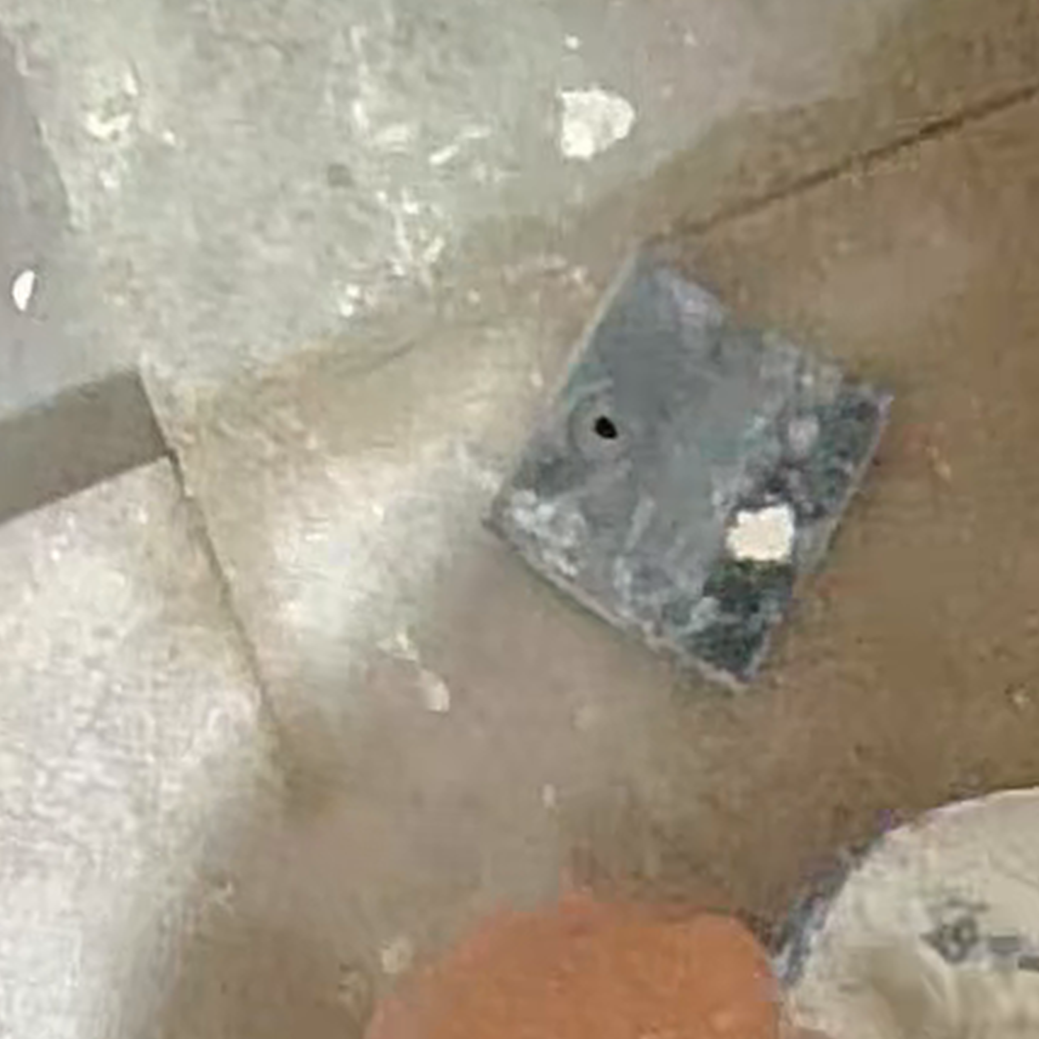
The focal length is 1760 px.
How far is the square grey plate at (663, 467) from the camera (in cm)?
42.4
